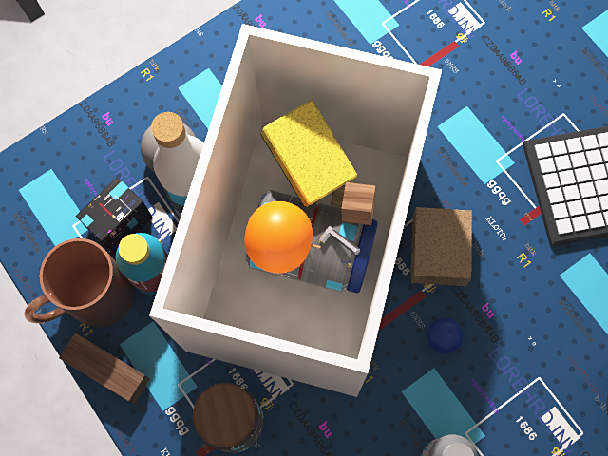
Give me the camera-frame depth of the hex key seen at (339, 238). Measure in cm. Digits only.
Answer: 89.4
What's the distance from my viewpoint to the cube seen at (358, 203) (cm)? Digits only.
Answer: 88.5
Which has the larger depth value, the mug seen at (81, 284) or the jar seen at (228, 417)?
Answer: mug
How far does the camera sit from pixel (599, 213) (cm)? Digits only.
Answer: 100.7
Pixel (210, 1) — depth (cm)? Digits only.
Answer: 211.8
